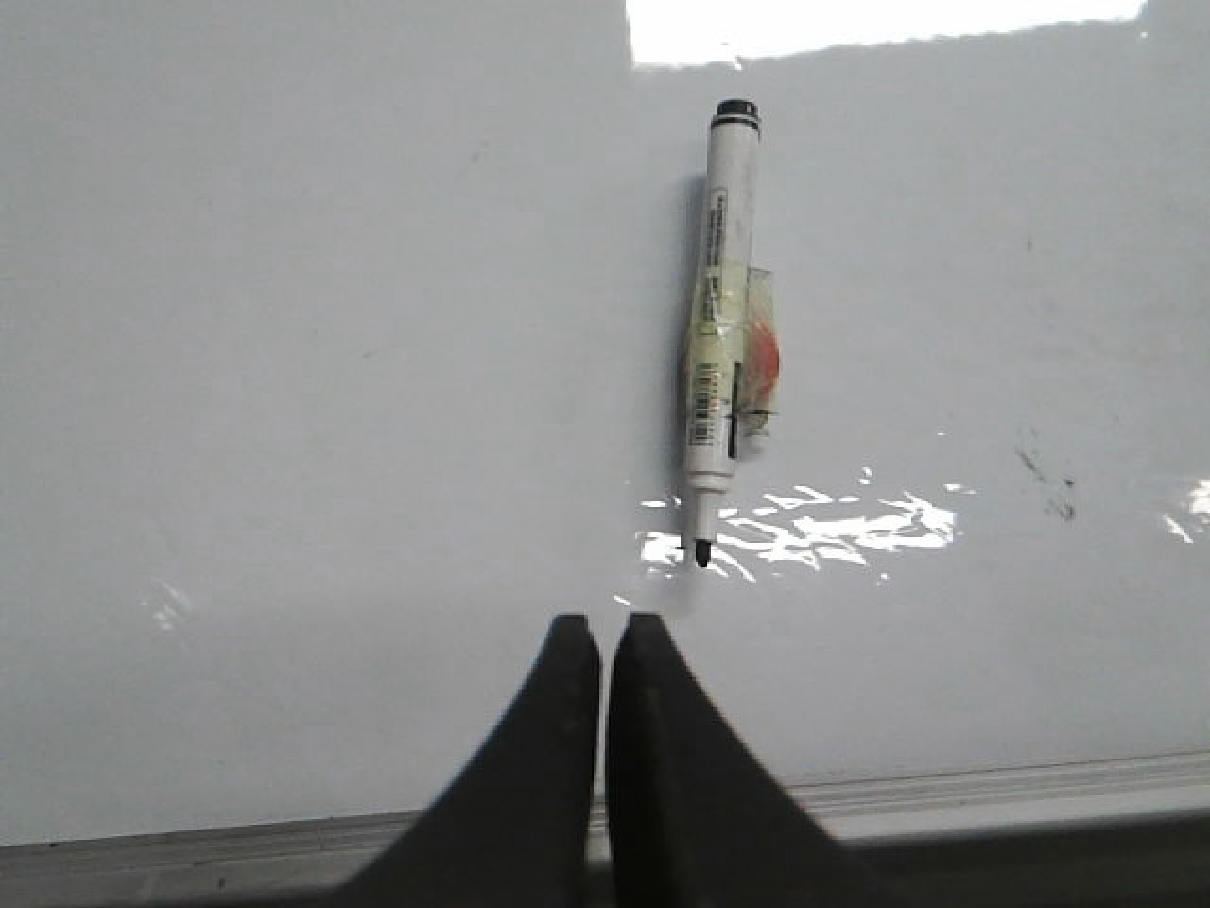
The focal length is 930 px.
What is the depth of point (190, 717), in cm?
26.8
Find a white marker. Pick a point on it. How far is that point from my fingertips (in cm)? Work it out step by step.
Where the fingertips would meet: at (603, 681), depth ≈ 11.6 cm
White marker: at (715, 345), depth ≈ 27.0 cm
Ahead = object depth - fingertip depth = 27.0 - 11.6 = 15.4 cm
Right of the fingertips ≈ 3.2 cm
Down from the fingertips ≈ -5.4 cm
Straight-line distance = √(ahead² + right² + down²) = √(15.4² + 3.2² + (-5.4)²) = 16.6 cm
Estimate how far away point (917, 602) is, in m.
0.28
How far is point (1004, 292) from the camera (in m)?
0.30
